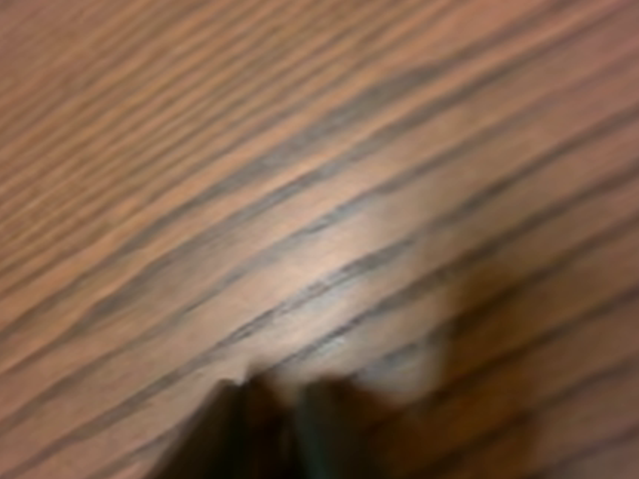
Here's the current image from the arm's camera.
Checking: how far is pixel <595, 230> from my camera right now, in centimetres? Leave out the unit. 9.4
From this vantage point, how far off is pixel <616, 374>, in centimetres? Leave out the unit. 9.2
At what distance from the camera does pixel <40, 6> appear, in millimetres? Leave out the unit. 122
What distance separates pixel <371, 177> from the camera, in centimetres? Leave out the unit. 10.2
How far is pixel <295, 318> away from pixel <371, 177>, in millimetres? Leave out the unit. 34
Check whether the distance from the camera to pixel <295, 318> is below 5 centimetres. no
